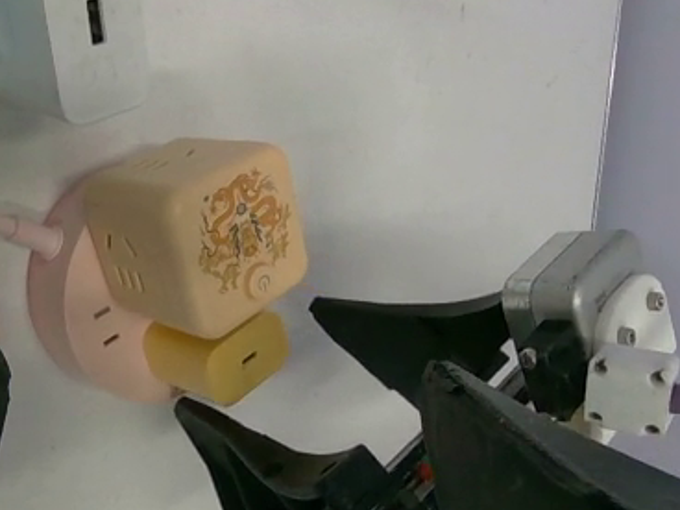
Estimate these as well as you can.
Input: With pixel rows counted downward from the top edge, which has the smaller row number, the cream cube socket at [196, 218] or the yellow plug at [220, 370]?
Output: The cream cube socket.
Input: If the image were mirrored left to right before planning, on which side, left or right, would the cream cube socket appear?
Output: Right.
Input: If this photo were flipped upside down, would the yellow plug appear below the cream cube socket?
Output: No.
